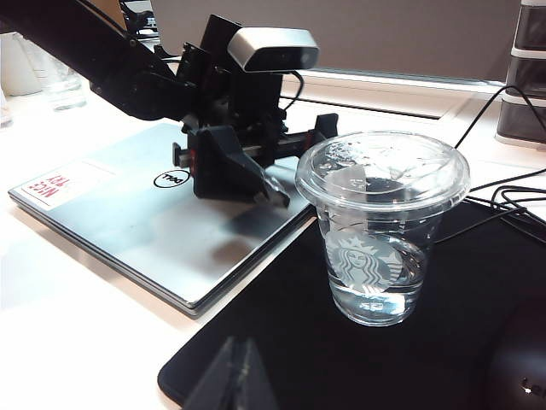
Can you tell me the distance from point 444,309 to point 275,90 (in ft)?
0.742

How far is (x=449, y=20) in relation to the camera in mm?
586

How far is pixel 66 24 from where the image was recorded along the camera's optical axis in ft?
1.039

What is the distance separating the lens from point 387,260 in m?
0.221

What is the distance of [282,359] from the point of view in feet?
0.785

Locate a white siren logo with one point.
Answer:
(363,262)

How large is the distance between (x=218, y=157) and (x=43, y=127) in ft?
1.788

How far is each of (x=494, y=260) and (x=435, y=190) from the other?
0.137m

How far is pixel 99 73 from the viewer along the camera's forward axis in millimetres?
342

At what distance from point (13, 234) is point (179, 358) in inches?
10.67

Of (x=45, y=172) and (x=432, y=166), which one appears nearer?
(x=432, y=166)

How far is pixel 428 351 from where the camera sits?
23.3 centimetres

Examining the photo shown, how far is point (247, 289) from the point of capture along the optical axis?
0.292m

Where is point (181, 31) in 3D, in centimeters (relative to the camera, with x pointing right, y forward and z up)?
(-24.0, 96.7, 42.8)

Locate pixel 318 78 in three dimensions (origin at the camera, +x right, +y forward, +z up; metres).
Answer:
(0.081, 0.777, 0.251)

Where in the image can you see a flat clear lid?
(382, 169)

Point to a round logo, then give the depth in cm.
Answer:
[171,179], 42.9 cm

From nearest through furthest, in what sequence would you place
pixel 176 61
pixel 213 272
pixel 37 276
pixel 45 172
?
pixel 213 272 < pixel 37 276 < pixel 45 172 < pixel 176 61

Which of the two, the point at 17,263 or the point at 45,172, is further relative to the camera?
the point at 45,172

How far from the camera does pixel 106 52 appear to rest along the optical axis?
0.337 meters
